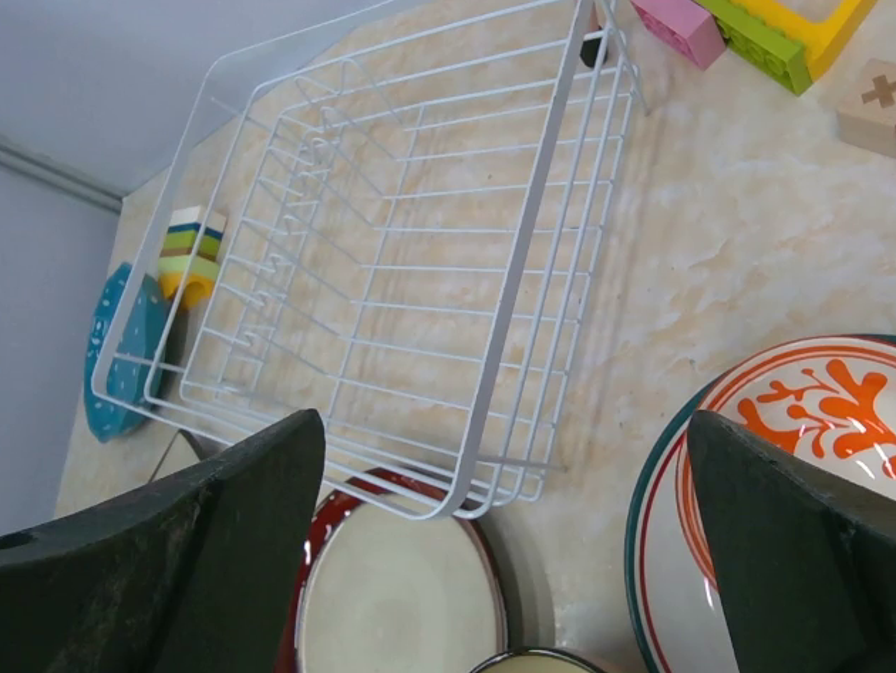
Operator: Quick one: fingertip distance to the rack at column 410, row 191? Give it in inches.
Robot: 15.9
